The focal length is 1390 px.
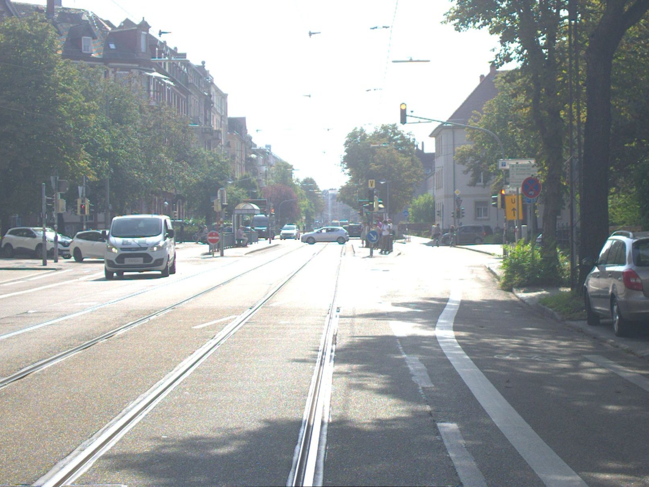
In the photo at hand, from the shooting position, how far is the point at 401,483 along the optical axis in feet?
27.0

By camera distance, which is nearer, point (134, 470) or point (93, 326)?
point (134, 470)

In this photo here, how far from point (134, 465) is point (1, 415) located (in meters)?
2.86

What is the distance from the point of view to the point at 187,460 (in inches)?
354

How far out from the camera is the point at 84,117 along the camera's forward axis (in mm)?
78149

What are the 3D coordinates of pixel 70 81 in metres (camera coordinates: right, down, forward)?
(-14.03, -8.91, 76.97)

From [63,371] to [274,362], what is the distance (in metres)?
2.34

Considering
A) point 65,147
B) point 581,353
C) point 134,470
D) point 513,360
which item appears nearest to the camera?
point 134,470

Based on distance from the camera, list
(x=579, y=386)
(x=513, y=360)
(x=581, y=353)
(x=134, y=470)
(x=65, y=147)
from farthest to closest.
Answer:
(x=65, y=147) → (x=581, y=353) → (x=513, y=360) → (x=579, y=386) → (x=134, y=470)

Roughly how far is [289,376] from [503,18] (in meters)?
25.5

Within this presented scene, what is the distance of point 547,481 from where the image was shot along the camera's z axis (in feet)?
27.4

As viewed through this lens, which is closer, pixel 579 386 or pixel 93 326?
pixel 579 386

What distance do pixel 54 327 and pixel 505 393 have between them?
402 inches

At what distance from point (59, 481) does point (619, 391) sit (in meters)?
6.69

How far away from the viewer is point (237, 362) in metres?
15.6

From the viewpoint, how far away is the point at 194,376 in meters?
13.8

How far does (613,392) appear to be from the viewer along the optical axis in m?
13.2

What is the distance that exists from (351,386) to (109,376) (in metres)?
2.56

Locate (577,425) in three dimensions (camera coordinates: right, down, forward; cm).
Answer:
(199, 142, 1093)

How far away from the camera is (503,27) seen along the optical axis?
39.0 metres

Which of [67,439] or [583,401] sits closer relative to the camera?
[67,439]

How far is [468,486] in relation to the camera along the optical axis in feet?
26.7

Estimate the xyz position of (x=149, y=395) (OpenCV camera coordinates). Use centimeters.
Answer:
(-157, 135, 1254)
